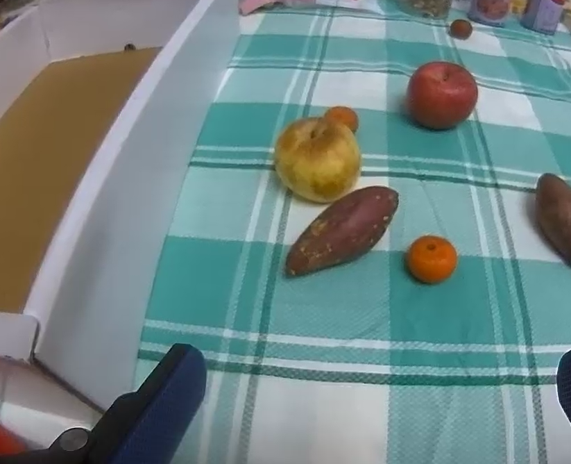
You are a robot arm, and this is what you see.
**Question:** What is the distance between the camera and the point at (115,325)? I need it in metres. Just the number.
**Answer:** 0.233

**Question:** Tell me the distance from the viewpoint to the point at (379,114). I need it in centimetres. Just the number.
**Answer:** 40.6

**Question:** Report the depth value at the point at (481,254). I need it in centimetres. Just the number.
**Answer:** 28.9

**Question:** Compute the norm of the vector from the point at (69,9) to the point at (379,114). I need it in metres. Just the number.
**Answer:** 0.462

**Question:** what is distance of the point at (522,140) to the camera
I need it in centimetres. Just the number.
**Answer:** 37.3

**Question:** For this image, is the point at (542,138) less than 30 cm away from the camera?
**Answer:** No

